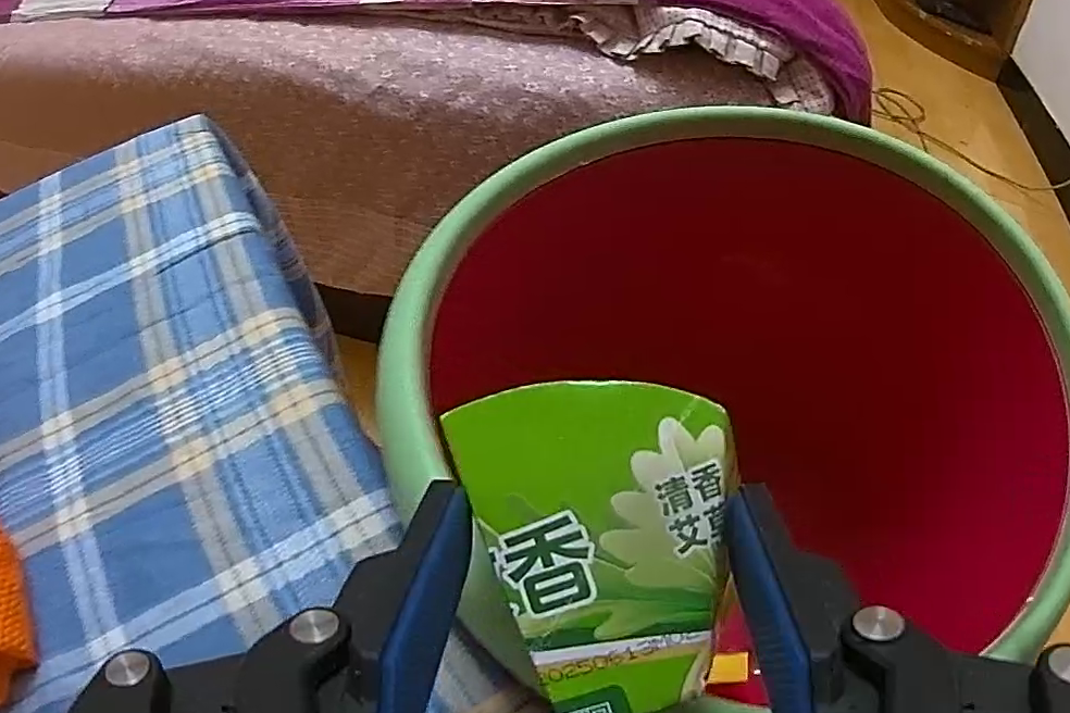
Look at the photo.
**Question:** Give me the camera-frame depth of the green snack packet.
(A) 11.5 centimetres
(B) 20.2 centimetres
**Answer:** (A) 11.5 centimetres

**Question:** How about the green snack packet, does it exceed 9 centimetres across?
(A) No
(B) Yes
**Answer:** (A) No

